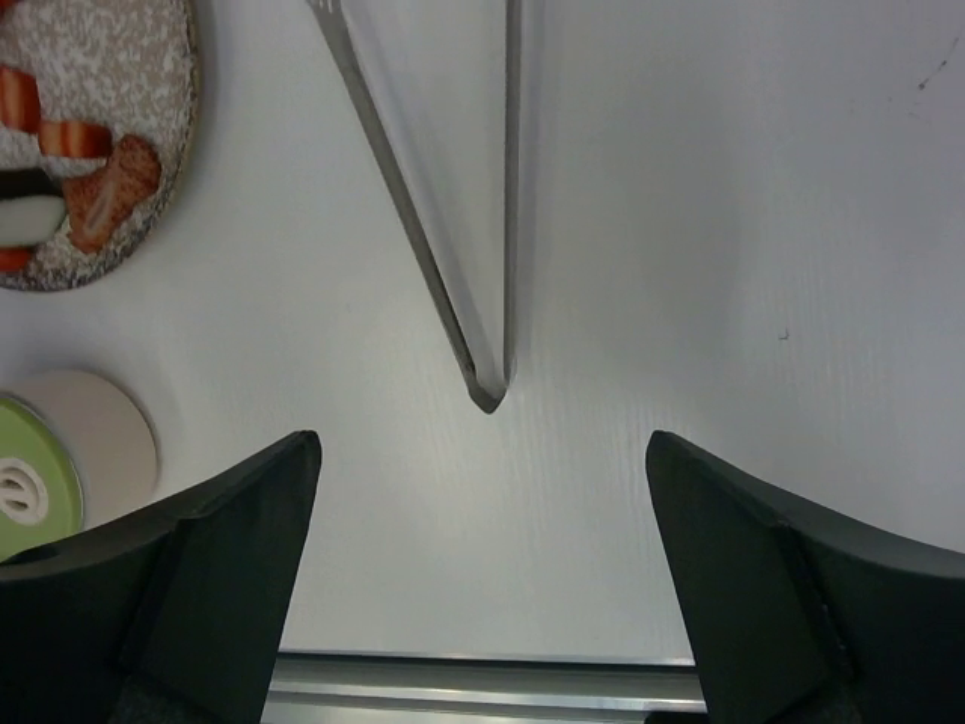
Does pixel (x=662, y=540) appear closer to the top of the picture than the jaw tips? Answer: no
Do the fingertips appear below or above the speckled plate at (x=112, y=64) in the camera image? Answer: below
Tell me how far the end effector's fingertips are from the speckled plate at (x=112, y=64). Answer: 34.1 cm
